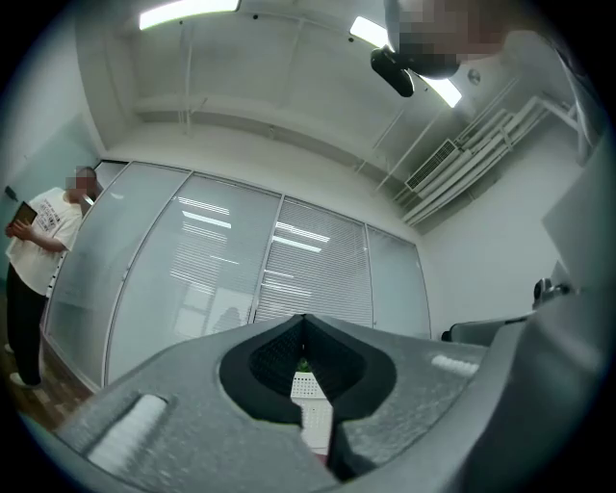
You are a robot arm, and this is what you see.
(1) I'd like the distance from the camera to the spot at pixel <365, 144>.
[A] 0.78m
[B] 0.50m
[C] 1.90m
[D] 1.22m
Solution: C
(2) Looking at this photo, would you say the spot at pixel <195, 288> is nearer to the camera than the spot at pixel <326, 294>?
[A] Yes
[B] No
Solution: A
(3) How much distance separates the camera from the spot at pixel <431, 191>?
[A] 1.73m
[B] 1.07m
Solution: A
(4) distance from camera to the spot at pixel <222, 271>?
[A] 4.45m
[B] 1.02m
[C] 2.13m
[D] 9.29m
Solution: B
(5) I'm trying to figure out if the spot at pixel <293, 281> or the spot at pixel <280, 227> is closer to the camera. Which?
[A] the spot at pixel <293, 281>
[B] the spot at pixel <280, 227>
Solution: A
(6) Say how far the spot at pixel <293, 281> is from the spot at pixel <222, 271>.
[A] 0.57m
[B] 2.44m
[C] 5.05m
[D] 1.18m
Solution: A
